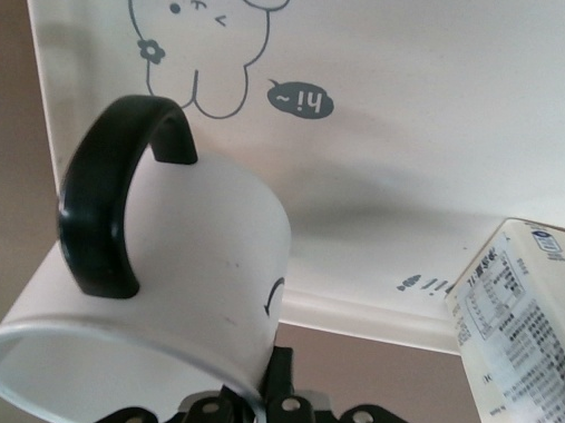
How far off is the white cup located at <154, 305> from whoever took this picture? Round it. Answer in a sentence. -> That's 12 centimeters.
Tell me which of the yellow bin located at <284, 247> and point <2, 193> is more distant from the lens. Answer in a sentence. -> I can't spot any yellow bin.
Can you see whether point <509, 91> or point <61, 304> is farther from the camera? Answer in a sentence. -> The farther one is point <509, 91>.
Where in the image can you see the tray? -> <466, 71>
How far away does point <466, 246> sit from the point where this was shot? Round it. Answer in a sentence. -> It's 23 centimeters away.
